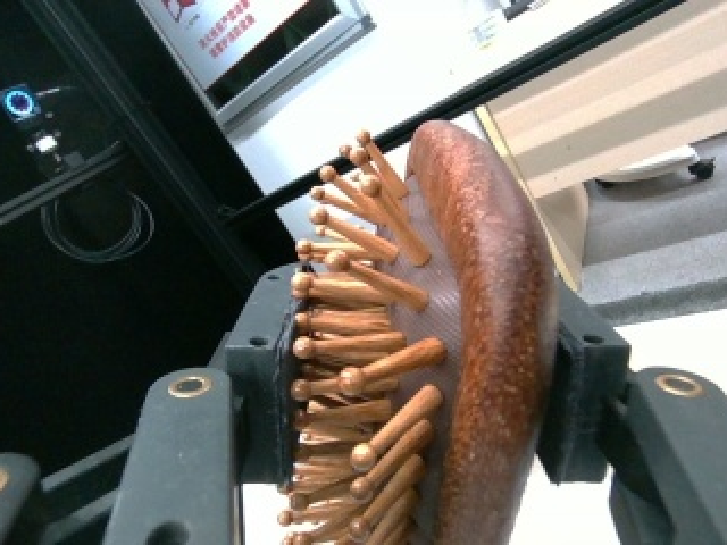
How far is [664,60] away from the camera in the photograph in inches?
40.99

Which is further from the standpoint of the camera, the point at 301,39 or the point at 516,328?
the point at 301,39

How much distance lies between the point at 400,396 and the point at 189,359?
56.42 inches

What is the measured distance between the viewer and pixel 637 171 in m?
1.617

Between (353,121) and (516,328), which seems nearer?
(516,328)

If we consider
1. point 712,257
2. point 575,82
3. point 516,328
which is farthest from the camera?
point 712,257

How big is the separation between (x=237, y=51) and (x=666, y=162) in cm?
135.5

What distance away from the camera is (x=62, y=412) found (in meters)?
1.166

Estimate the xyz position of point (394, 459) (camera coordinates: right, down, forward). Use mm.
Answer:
(5, 30, 78)

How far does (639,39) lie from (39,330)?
1.495 meters

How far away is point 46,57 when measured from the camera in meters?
1.216

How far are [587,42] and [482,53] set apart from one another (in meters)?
0.384

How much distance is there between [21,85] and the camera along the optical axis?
3.882 feet

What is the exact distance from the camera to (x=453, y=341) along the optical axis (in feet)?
0.263

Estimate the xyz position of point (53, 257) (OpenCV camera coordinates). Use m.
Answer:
(-0.769, -0.037, 1.214)

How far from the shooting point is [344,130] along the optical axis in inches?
54.67

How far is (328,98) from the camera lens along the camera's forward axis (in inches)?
53.33

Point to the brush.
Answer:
(471, 341)
